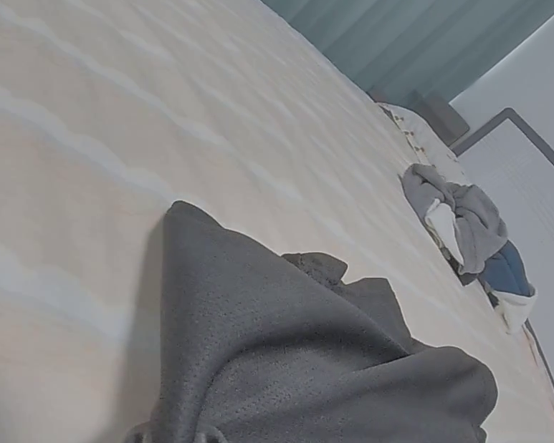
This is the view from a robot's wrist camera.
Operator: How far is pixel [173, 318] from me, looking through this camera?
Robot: 4.6 inches.
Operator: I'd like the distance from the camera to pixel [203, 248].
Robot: Its depth is about 5.7 inches.
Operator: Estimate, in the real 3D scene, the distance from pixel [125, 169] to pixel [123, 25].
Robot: 6.6 inches
